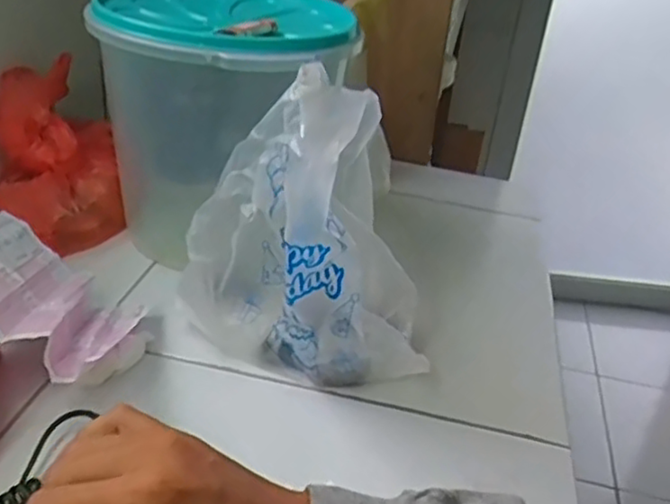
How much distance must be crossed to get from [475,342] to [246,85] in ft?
1.969

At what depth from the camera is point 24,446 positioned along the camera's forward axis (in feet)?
1.509

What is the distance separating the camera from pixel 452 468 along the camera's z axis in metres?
0.522

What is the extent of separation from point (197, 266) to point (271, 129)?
12.8 centimetres

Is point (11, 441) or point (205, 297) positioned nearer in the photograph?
point (11, 441)

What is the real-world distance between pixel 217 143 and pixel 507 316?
54.5 centimetres

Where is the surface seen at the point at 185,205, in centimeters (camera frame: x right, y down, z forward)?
(-15.6, -4.9, 71.2)

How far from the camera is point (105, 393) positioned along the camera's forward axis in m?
0.523

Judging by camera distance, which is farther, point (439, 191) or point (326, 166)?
point (439, 191)

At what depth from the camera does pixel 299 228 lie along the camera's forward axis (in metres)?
0.464

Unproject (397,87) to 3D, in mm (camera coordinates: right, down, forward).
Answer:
(84, -220, 917)

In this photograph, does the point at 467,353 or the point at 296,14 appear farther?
the point at 467,353

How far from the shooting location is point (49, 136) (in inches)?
26.39

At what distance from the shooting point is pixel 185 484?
0.314m

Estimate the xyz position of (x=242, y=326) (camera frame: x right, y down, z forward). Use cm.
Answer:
(-7.7, 6.3, 57.1)

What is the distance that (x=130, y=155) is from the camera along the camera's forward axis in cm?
67.5

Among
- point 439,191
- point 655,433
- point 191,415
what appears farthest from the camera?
point 655,433

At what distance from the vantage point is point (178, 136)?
2.221 feet

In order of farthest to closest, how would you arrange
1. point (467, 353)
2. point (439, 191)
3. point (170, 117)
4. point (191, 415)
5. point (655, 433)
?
1. point (655, 433)
2. point (467, 353)
3. point (439, 191)
4. point (170, 117)
5. point (191, 415)

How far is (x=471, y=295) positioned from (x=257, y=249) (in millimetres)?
542

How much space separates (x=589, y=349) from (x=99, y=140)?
1568 millimetres

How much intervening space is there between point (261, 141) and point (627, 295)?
1655 millimetres

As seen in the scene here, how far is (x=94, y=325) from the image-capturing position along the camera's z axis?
1.795ft
